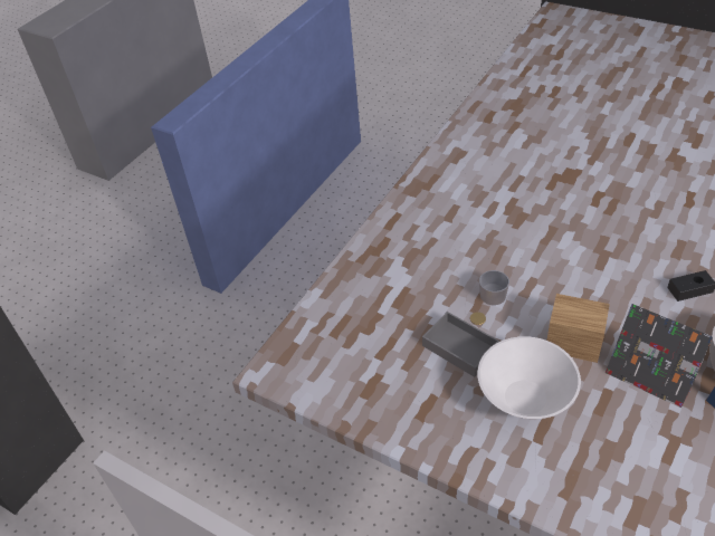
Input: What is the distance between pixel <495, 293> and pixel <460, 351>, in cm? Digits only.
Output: 11.0
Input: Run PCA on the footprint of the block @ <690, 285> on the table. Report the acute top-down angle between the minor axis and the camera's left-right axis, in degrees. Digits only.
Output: 81
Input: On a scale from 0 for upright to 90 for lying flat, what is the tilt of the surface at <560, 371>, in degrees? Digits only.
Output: 36
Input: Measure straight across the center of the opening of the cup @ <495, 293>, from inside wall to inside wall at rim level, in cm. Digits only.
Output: 4.4
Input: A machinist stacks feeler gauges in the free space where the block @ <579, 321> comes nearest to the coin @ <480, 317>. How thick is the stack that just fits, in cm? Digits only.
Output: 9.7
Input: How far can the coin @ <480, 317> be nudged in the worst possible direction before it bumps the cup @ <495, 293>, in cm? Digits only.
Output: 2.2
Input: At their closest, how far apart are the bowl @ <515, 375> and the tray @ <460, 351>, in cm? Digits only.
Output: 2.5
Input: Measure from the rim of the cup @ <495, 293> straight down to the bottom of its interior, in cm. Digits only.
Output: 2.7
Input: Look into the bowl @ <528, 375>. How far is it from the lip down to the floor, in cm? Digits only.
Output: 5.0
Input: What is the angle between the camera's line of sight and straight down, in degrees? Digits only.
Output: 45
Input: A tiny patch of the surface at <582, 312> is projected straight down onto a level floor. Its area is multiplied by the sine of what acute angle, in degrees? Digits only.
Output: 90
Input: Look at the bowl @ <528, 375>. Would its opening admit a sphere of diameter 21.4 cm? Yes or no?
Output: no
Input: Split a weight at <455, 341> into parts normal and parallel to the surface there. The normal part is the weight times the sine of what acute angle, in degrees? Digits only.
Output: 90
